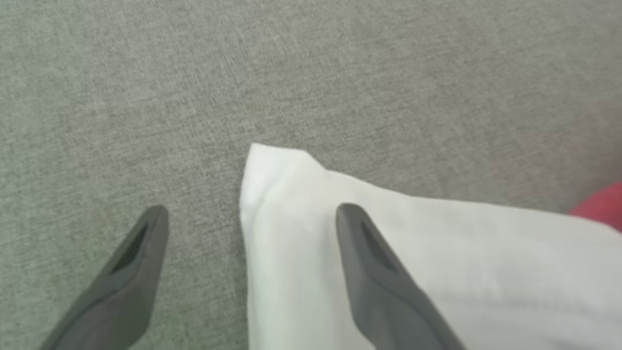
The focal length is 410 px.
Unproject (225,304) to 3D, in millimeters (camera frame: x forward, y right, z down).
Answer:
(105, -23, 35)

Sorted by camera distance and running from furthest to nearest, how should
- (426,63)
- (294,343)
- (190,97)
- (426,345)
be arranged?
(426,63)
(190,97)
(294,343)
(426,345)

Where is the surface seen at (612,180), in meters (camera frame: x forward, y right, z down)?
(0.150, 0.100, 0.002)

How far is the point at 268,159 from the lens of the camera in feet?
0.41

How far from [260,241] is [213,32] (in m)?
0.08

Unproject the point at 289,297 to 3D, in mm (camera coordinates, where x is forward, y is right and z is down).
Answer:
(106, -6, 32)

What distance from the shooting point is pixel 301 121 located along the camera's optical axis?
0.14 m

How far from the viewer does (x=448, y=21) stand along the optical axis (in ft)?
0.58

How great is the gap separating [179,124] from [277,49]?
0.05 meters

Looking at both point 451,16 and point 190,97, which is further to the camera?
point 451,16

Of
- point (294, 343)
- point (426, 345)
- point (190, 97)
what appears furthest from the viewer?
point (190, 97)

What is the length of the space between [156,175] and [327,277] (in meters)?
0.06

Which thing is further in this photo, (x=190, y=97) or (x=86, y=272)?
(x=190, y=97)

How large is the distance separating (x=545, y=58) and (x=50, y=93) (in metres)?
0.18

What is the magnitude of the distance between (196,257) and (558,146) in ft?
0.42

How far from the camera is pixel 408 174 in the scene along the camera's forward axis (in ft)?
0.44

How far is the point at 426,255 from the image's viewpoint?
11.9cm

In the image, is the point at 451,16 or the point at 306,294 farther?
the point at 451,16

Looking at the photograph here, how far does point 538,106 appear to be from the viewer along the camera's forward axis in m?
0.16

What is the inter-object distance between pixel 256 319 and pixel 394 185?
0.06 meters

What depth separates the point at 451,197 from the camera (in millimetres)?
135

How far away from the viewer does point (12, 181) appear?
10.9 cm

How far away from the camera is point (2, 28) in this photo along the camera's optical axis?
0.14 metres
